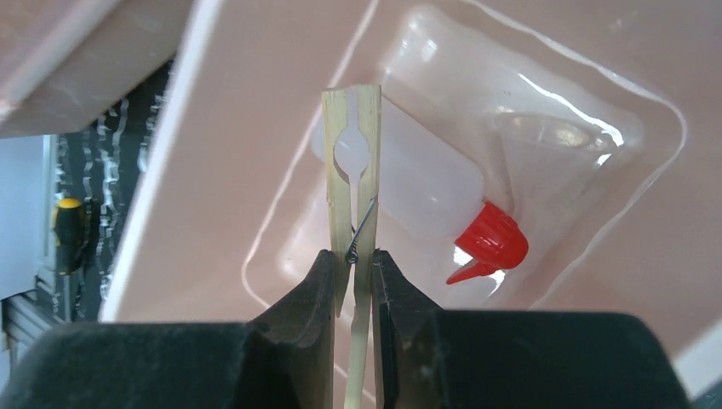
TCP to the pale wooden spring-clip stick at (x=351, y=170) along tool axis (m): 0.014
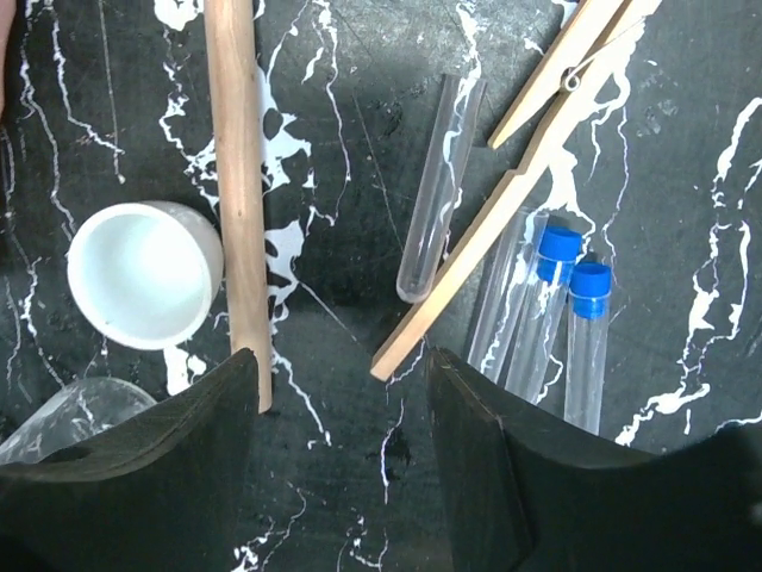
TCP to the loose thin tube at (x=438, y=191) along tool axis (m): 0.056
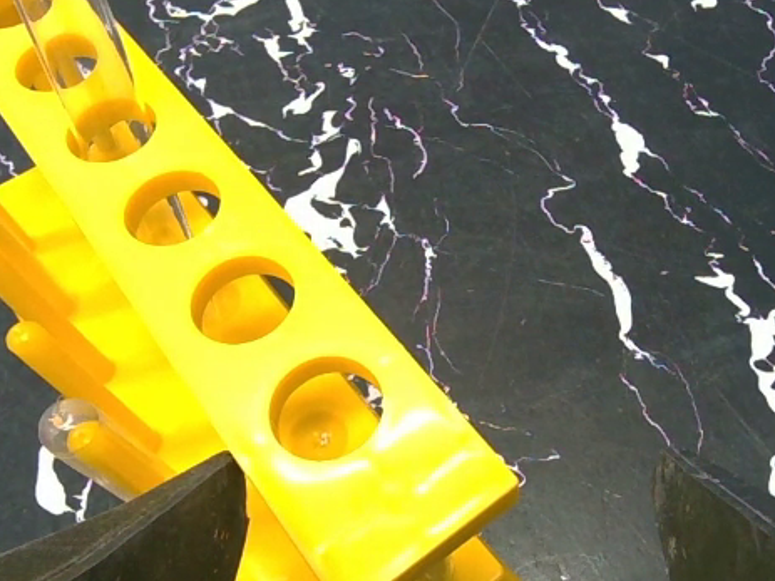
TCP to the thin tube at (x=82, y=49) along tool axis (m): 0.082
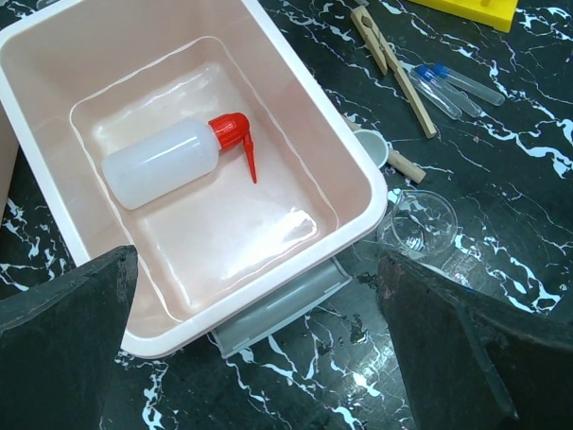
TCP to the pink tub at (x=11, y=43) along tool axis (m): 0.229
